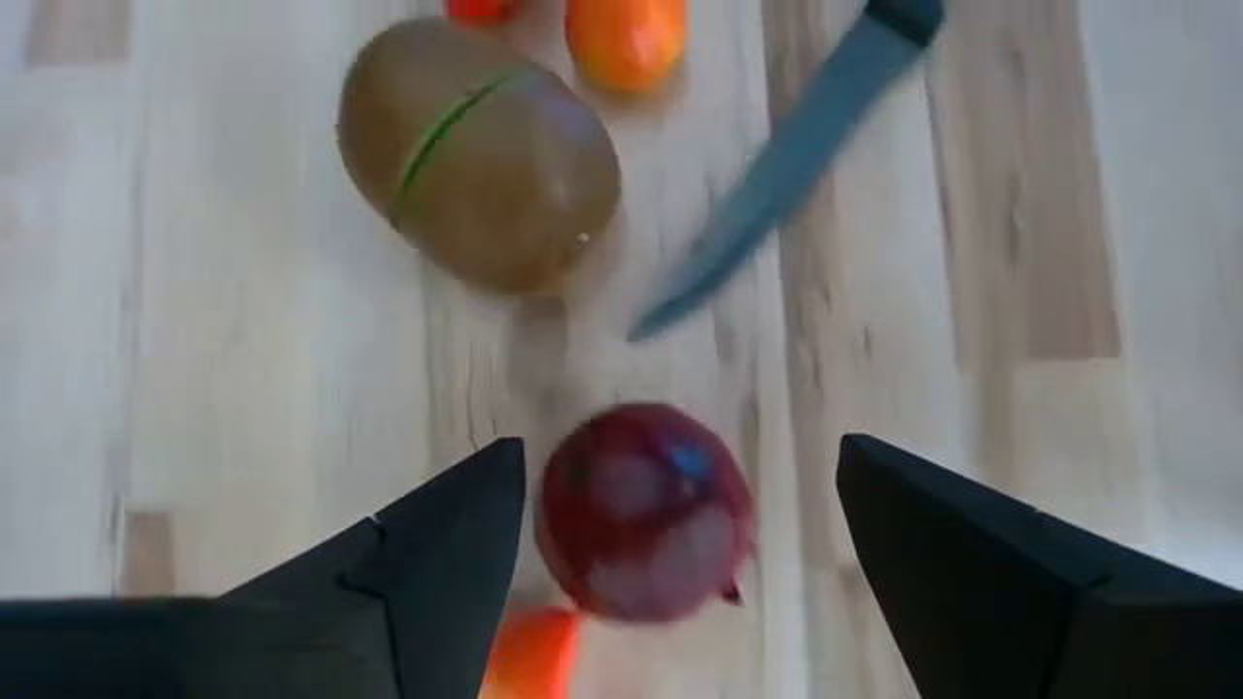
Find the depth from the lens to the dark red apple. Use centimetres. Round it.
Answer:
13
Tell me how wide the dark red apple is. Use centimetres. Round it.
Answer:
5
